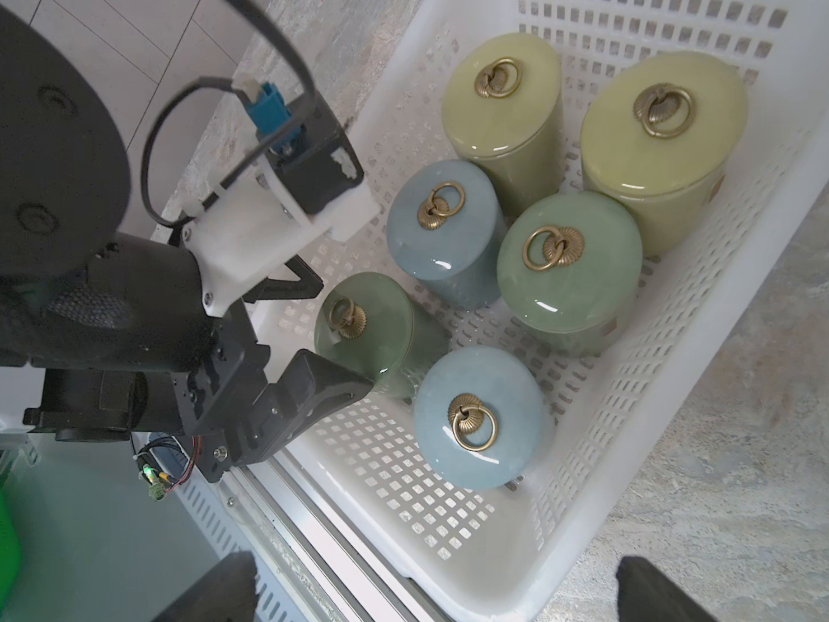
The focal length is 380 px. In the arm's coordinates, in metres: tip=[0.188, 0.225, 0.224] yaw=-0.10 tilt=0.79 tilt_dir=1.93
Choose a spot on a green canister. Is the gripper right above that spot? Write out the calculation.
Green canister: at (383, 343)
Spot straight below the gripper: (544, 492)
Offset right in the picture ≈ -0.094 m
Offset up in the picture ≈ 0.091 m
Picture right, in the arm's axes = (cos(yaw), sin(yaw)) = (cos(-0.10), sin(-0.10)) = (0.995, -0.100)
Picture up, in the arm's axes = (-sin(yaw), cos(yaw)) = (0.100, 0.995)
Move = offset right × picture right + offset up × picture up = -0.094 × (0.995, -0.100) + 0.091 × (0.100, 0.995) = (-0.084, 0.100) m
New position = tip + move = (0.188, 0.225) + (-0.084, 0.100) = (0.104, 0.325) m
Length of the move = √((-0.084)² + 0.100²) = 0.131 m
Lined up (within 0.02 m)? 0.131 ≥ 0.02, so no
